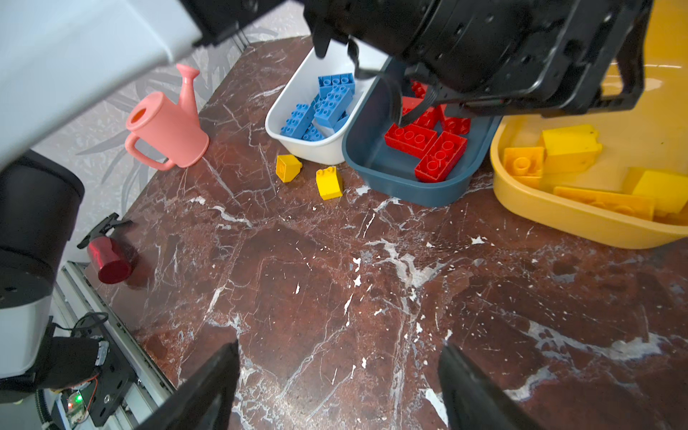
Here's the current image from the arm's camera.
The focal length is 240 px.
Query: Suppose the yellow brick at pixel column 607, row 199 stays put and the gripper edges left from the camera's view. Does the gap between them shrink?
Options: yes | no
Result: no
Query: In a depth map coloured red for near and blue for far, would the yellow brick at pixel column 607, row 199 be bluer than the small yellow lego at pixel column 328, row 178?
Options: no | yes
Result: no
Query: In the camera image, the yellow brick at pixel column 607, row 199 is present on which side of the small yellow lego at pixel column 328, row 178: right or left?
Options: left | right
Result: right
